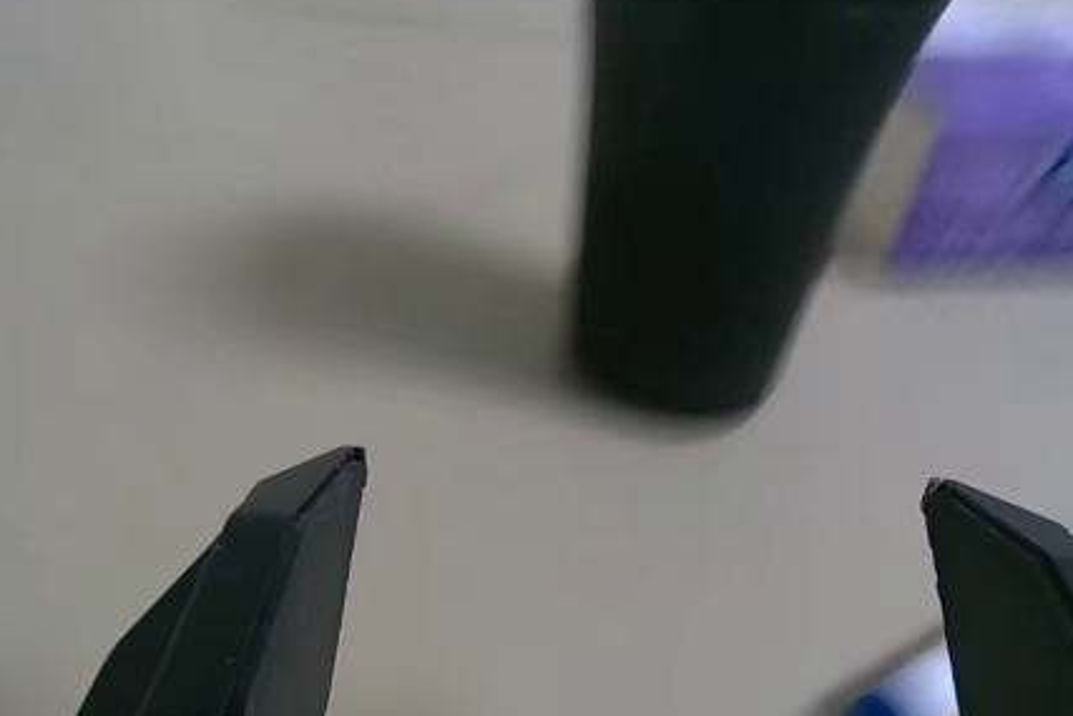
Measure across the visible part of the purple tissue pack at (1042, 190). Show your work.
Physical size: about 7.7 cm
Edges: (1041, 274), (1044, 48)
Size in pixels = sqrt((1044 - 1041)^2 + (274 - 48)^2) = 226 px
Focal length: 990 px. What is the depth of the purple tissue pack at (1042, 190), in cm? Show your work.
Distance from the camera = focal length * physical size / size in pixels = 990 * 7.7 / 226 = 33.7 cm
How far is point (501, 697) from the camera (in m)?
0.206
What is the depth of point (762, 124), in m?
0.202
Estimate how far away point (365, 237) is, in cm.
32.9
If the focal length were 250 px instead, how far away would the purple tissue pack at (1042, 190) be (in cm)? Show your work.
Distance from the camera = focal length * physical size / size in pixels = 250 * 7.7 / 226 = 8.5 cm
